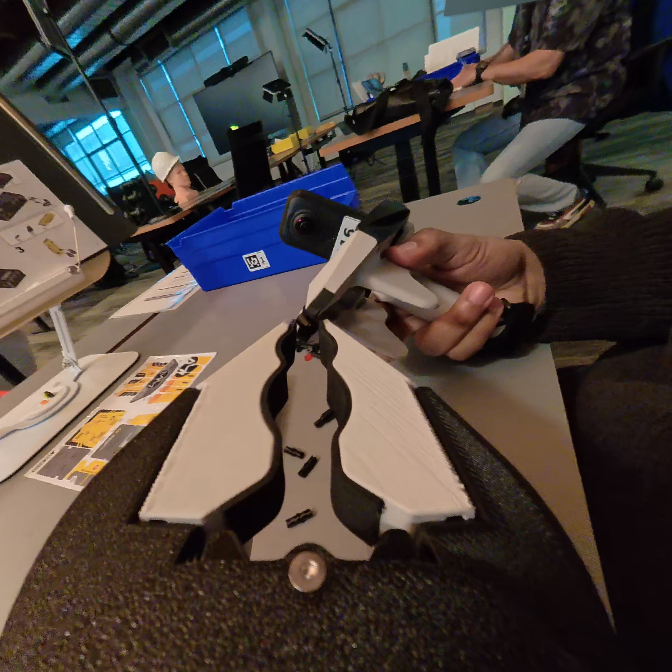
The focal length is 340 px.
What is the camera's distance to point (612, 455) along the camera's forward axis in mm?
179

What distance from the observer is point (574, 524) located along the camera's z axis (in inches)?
6.21

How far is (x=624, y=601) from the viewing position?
0.444ft

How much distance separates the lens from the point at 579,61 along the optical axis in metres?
1.511

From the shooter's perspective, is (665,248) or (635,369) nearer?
(635,369)

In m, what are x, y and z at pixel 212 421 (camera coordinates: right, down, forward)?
(-0.031, 0.022, 0.080)

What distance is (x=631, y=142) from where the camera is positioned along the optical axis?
257.7cm

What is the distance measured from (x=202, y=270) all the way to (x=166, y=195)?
9.615ft

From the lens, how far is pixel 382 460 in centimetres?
7.4

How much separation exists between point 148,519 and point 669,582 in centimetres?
18.6

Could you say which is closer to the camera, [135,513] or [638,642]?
[135,513]

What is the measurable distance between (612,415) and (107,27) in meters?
6.940

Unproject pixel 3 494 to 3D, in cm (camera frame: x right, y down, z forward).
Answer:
(-32.7, 15.6, 29.5)

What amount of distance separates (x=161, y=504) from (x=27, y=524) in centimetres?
32.6

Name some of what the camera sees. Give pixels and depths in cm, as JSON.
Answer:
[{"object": "yellow sheet", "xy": [114, 416], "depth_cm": 35.5}, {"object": "small black peg", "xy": [305, 338], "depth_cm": 15.6}, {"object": "blue bin", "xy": [257, 230], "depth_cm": 52.0}, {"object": "grey table", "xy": [179, 329], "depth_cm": 50.9}]

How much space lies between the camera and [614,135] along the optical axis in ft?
9.111

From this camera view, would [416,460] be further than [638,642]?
No

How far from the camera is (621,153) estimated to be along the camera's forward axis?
8.074 feet
